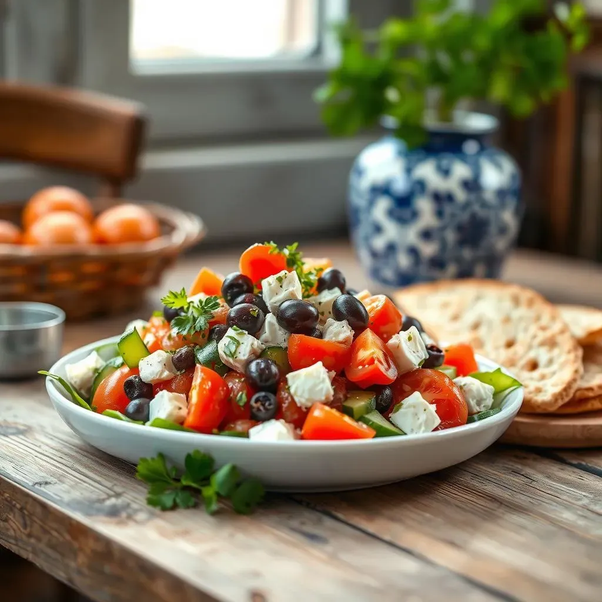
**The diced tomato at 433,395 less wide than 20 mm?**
no

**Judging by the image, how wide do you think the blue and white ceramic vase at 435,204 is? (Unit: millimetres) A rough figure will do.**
162 mm

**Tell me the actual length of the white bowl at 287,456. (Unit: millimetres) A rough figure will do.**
244 mm

